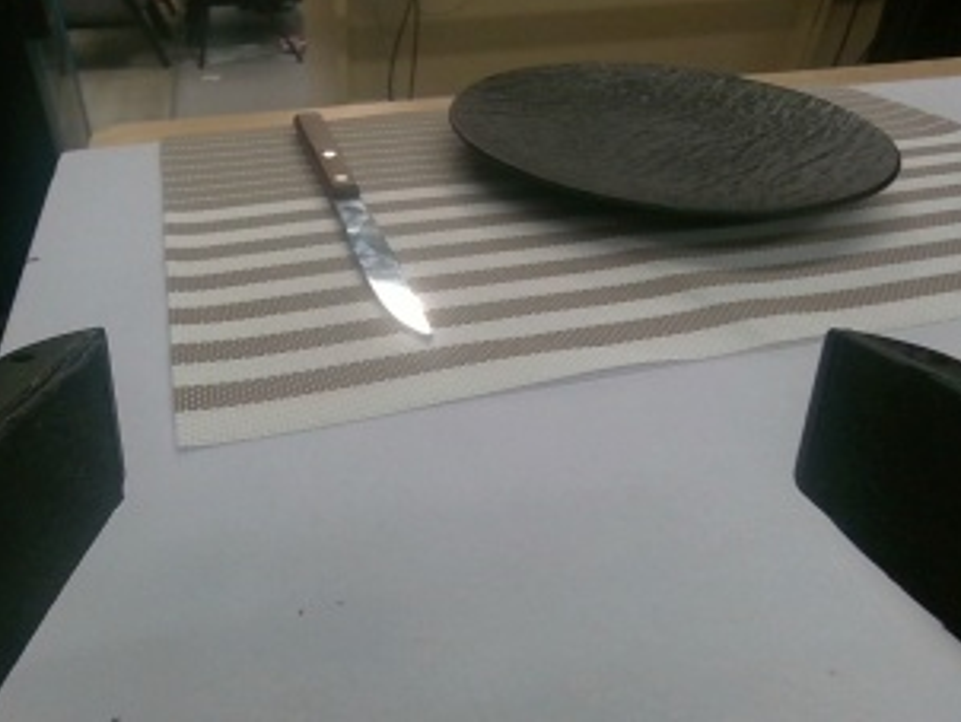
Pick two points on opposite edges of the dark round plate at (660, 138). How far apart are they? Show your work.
Real size ≈ 20.1 cm
Edge pixels: (450, 111), (898, 167)
Apparent size = √((898 - 450)² + (167 - 111)²) = 451 px
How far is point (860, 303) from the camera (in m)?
0.252
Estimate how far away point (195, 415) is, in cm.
20.2
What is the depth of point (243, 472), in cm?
18.4
